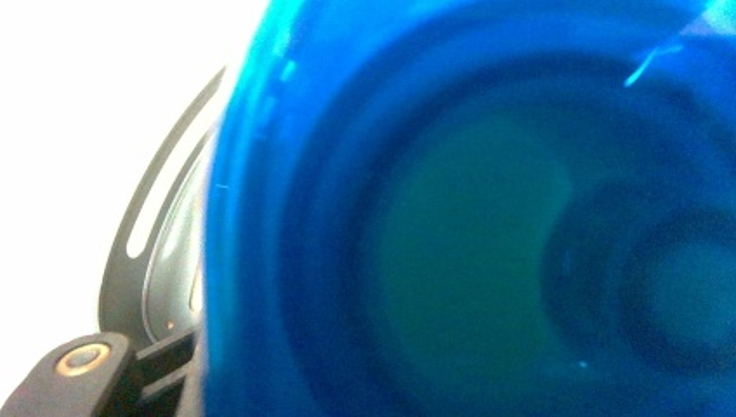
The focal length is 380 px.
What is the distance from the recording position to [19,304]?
204 mm

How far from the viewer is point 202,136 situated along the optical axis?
0.21 m

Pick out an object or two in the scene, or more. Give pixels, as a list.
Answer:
- bottle-like container (469, 228)

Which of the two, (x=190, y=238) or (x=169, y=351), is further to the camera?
(x=190, y=238)

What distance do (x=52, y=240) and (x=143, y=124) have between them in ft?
0.27

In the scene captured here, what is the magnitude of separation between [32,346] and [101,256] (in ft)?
0.19

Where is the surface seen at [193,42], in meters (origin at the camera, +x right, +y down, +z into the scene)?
(-0.109, -0.104, 0.234)

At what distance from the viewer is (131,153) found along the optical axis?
0.723ft

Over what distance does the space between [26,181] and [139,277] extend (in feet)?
0.31

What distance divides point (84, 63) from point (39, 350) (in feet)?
0.55

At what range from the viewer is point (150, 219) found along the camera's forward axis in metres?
0.20

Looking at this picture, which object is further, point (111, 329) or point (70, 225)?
point (70, 225)

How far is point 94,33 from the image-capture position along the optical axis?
23.5 cm

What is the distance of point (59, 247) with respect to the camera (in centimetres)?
21.0

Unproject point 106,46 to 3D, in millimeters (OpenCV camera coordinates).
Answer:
(-163, -102, 234)

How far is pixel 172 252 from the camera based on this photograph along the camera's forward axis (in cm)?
20.9

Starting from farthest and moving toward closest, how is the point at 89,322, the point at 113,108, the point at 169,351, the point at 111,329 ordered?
the point at 113,108 > the point at 89,322 > the point at 111,329 > the point at 169,351

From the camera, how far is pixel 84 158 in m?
0.22
